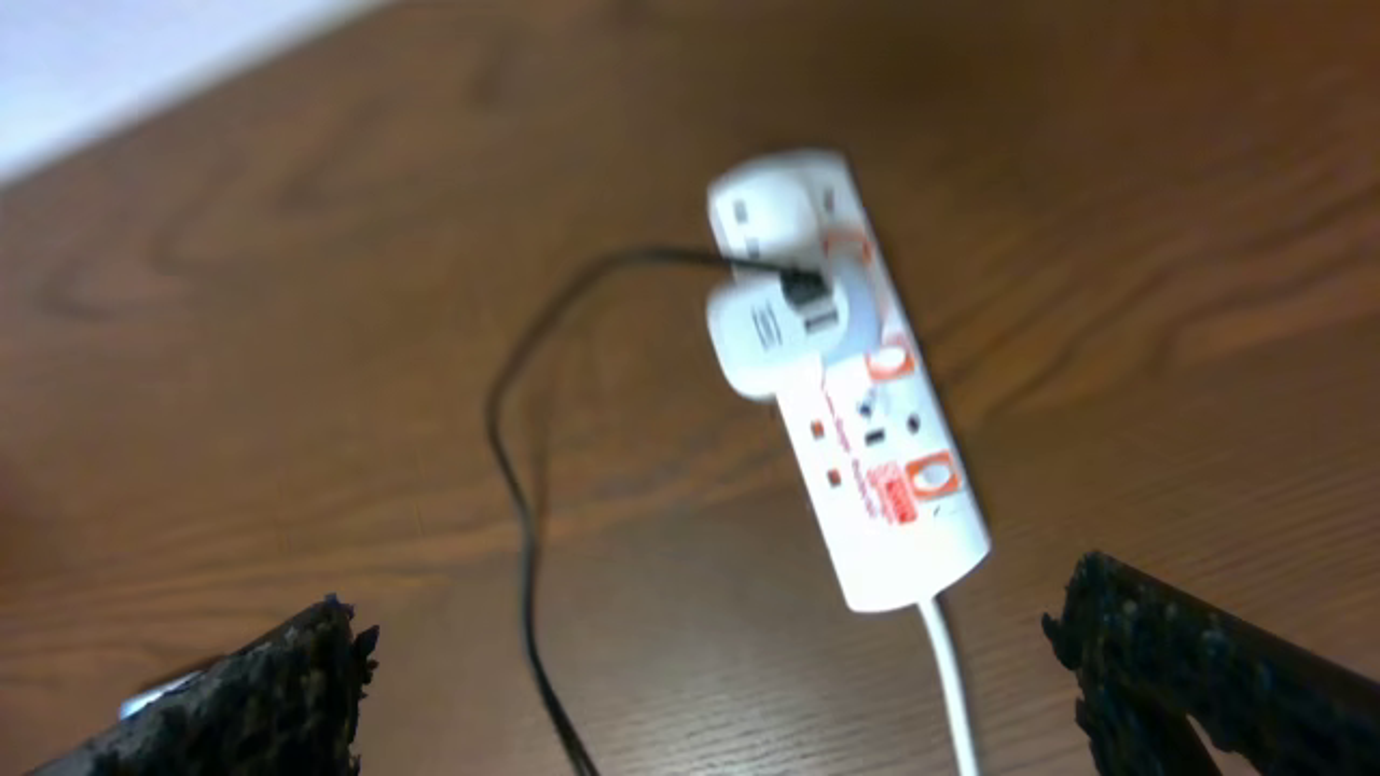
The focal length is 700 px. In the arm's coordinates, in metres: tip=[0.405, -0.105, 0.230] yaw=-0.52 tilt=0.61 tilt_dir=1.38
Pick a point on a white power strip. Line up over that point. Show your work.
White power strip: pixel (816, 348)
Where the gripper would land: (801, 534)
Offset right in the picture: about 0.011 m
Offset up in the picture: about 0.078 m
Picture right, in the arm's axes = (cos(yaw), sin(yaw)) = (cos(-0.52), sin(-0.52)) = (0.868, -0.497)
Picture up, in the arm's axes = (-sin(yaw), cos(yaw)) = (0.497, 0.868)
Move = offset right * picture right + offset up * picture up = 0.011 * (0.868, -0.497) + 0.078 * (0.497, 0.868) = (0.048, 0.062) m
Goal = tip + move = (0.405, -0.105) + (0.048, 0.062) = (0.453, -0.043) m
Length of the move = sqrt(0.048^2 + 0.062^2) = 0.078 m
Lined up already (within 0.02 m)? 0.078 >= 0.02, so no
